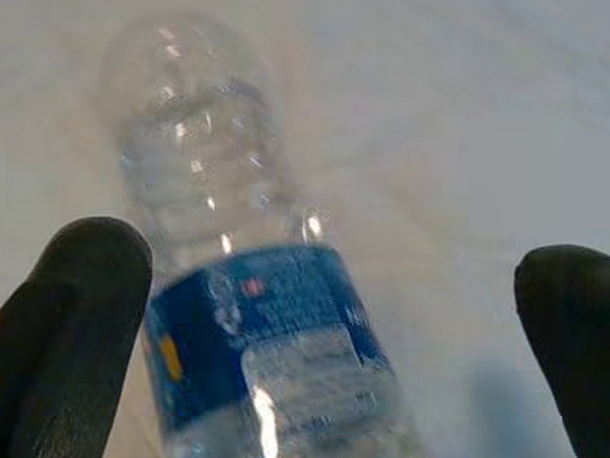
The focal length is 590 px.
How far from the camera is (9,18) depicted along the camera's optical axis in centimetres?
28.7

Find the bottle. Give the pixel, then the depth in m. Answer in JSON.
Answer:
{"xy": [248, 338], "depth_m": 0.140}

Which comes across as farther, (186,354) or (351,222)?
(351,222)

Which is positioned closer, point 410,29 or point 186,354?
point 186,354

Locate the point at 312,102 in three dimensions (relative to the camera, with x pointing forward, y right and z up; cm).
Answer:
(23.5, 0.3, 5.1)

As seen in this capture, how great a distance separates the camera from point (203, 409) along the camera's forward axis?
0.455 feet

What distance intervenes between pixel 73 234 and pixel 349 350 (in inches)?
2.99

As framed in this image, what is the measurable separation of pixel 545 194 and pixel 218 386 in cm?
13.2

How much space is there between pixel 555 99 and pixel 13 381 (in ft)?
0.71

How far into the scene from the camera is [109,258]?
0.09m

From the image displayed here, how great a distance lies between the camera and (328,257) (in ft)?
0.52

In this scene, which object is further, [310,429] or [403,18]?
[403,18]

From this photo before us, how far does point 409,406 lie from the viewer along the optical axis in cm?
17.5

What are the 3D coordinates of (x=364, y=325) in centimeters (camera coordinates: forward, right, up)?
(15.2, 1.5, -2.5)

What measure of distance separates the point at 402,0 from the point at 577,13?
2.88 inches

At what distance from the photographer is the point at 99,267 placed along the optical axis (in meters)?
0.08

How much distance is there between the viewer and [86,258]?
83 millimetres

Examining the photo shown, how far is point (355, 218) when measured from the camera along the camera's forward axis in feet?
0.68
